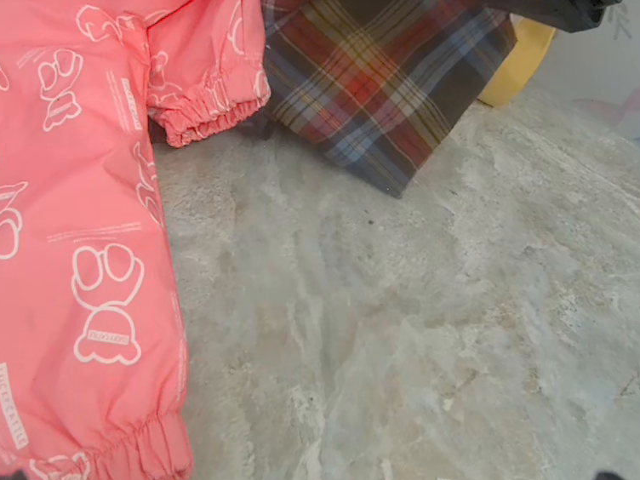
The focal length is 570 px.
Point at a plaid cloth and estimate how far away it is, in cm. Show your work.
Position in the image: (389, 48)
Opposite edges: (264, 59), (513, 43)
Size in pixels = √((513 - 264)² + (59 - 43)²) = 250 px
Real size ≈ 18.6 cm
Depth = focal length × real size / size in pixels = 570 × 18.6 / 250 = 42.4 cm
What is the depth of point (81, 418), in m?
0.267
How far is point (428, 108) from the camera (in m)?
0.421
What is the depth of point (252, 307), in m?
0.351
